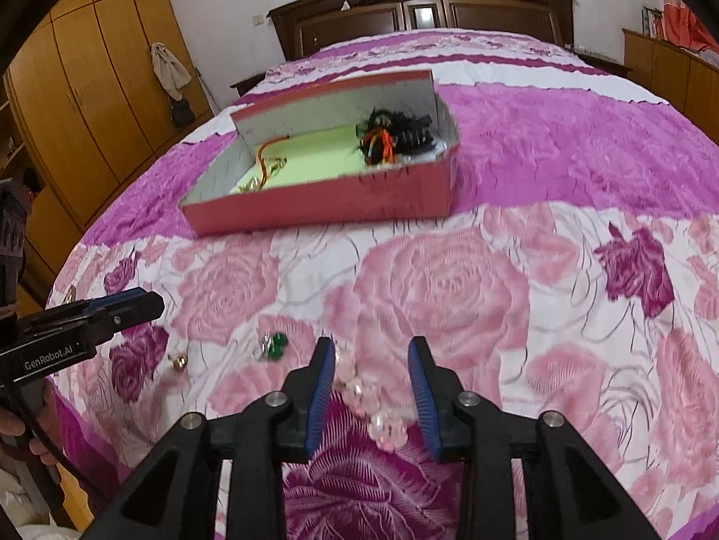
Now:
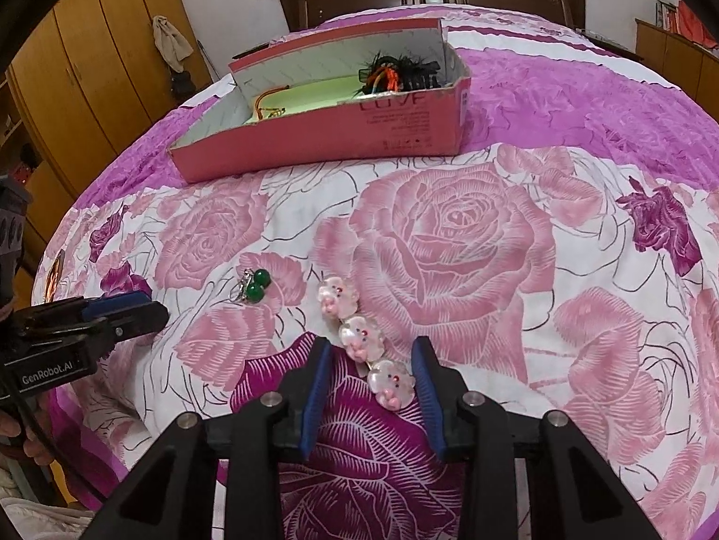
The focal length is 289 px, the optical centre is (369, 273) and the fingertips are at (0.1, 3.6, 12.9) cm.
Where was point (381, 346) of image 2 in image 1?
[379, 400]
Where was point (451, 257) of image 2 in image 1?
[439, 320]
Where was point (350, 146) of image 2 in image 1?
[351, 213]
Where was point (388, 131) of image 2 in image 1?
[385, 198]
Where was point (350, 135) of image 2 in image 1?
[351, 203]
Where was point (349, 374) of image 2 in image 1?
[356, 419]
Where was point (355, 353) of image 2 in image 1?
[357, 411]
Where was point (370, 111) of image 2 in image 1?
[368, 184]
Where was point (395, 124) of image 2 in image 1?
[391, 193]
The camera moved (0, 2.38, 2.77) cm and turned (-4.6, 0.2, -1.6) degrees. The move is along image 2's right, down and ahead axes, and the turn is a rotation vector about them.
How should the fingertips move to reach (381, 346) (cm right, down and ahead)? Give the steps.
Match in image 1: (379, 400)
Lens distortion: too large to triangulate
Depth ≈ 11.4 cm
Right of the camera = (x - centre x) × depth / focal length = (381 - 369) × 11.4 / 289 = 0.5 cm
Down from the camera = (y - centre y) × depth / focal length = (346 - 273) × 11.4 / 289 = 2.9 cm
From the fingertips = (right, down, depth) - fingertips = (0.5, 2.9, 11.4) - (0.1, 3.6, 12.9) = (0.4, -0.7, -1.5) cm
Would the fingertips close on that exact spot? maybe
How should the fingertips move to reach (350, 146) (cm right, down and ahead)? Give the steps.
Match in image 1: (351, 213)
Lens distortion: too large to triangulate
Depth ≈ 19.2 cm
Right of the camera ≈ -1.3 cm
Down from the camera ≈ -9.0 cm
From the fingertips = (right, down, depth) - fingertips = (-1.3, -9.0, 19.2) - (0.1, 3.6, 12.9) = (-1.4, -12.6, 6.3) cm
Would the fingertips close on that exact spot? no
